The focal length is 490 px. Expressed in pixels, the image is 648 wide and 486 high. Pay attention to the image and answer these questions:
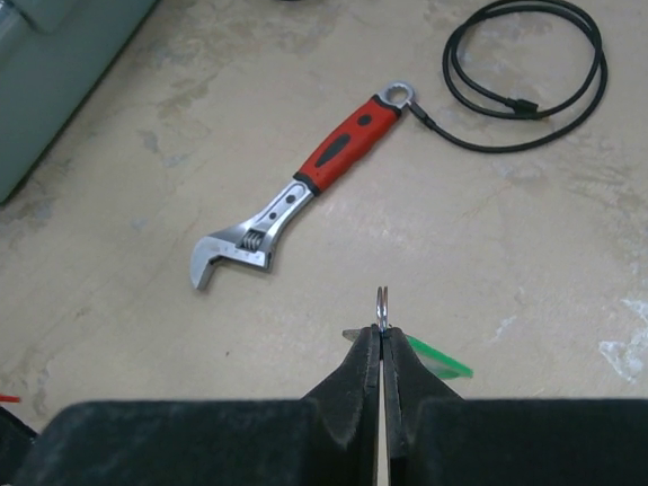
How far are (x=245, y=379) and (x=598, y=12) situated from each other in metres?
0.455

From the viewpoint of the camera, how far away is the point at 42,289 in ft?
1.551

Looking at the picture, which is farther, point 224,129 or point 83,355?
point 224,129

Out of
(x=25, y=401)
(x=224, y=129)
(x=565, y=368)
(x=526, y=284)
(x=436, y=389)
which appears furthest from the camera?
(x=224, y=129)

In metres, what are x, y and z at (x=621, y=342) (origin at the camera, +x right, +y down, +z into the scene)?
(0.206, 0.069, 0.314)

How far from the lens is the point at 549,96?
0.406m

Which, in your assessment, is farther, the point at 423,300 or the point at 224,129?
the point at 224,129

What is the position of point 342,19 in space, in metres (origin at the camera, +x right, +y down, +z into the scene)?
(0.020, -0.234, 0.512)

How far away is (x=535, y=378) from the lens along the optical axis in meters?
0.322

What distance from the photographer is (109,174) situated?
0.508 m

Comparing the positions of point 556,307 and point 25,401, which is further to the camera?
point 25,401

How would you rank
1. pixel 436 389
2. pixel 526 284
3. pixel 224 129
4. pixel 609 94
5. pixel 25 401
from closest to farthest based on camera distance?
pixel 436 389, pixel 526 284, pixel 609 94, pixel 25 401, pixel 224 129

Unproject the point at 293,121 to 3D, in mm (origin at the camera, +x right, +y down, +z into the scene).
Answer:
(-27, -116, 473)

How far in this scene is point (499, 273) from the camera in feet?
1.176

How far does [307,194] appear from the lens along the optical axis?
420 mm

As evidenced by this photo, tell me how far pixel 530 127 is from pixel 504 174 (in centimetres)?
5.1

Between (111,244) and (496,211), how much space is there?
34.4 cm

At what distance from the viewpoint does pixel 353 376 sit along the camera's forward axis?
0.099 m

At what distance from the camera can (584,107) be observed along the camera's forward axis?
392 mm

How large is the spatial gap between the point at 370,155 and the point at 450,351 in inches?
7.32

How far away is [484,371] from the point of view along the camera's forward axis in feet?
1.096

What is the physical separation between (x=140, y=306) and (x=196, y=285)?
0.196 feet

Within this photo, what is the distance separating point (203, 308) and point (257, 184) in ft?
0.390
